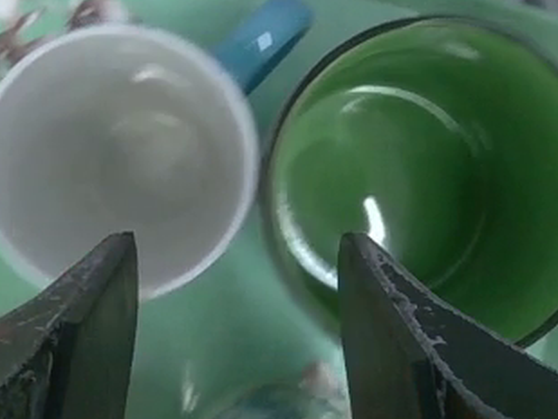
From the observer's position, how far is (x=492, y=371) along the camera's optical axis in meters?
0.09

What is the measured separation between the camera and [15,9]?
32.6 centimetres

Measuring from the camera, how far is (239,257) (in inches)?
13.08

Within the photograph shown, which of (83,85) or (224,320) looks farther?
(224,320)

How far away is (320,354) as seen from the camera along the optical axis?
335mm

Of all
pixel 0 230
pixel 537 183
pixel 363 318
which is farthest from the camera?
pixel 537 183

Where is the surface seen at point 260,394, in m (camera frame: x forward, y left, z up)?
(0.321, 0.008, -0.074)

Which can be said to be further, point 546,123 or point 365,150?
point 365,150

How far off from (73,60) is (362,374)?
148mm

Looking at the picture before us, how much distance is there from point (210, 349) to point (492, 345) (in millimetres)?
248

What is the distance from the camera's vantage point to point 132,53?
0.754ft

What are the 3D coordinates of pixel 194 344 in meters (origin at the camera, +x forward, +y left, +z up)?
(0.333, 0.036, -0.056)

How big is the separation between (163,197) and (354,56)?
0.07 metres

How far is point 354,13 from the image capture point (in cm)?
33.2

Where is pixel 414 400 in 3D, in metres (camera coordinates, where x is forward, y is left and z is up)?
(0.084, -0.014, -0.020)

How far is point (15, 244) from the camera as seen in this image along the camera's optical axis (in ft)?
0.74

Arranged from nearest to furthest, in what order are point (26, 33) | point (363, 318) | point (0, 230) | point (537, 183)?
1. point (363, 318)
2. point (0, 230)
3. point (537, 183)
4. point (26, 33)

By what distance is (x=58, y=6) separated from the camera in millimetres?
327

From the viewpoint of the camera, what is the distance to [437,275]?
328 mm

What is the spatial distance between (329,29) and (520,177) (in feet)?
0.36

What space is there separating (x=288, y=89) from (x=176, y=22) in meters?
0.06

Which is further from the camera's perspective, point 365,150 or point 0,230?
point 365,150
